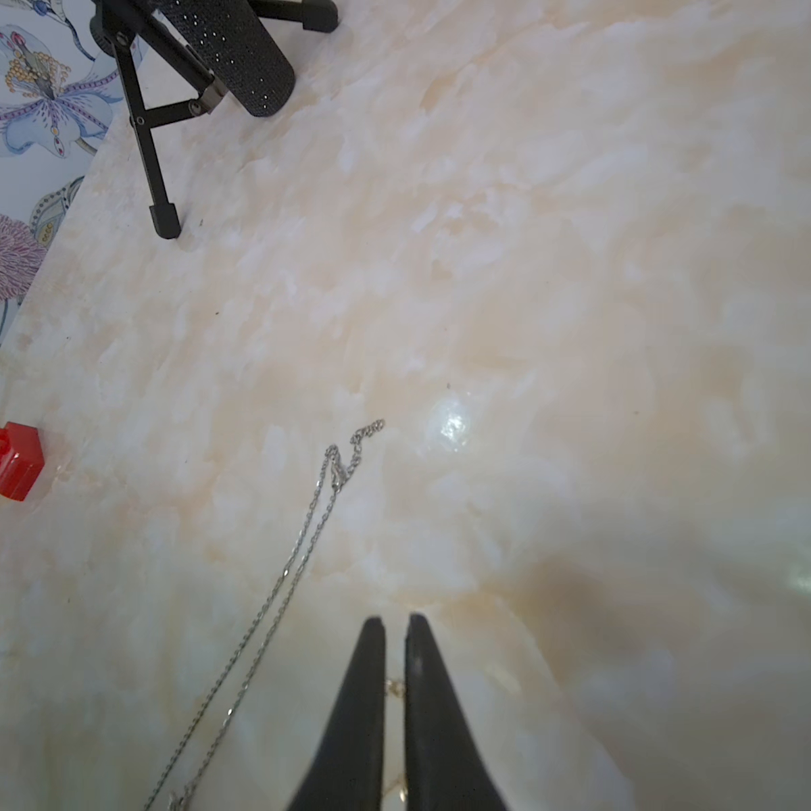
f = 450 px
Is the black tripod at (x=239, y=38) left or right of the gripper, and by how much?
Answer:
left: 0.089 metres
Estimate the distance between the camera and the black tripod at (x=239, y=38).
Answer:
0.255 metres
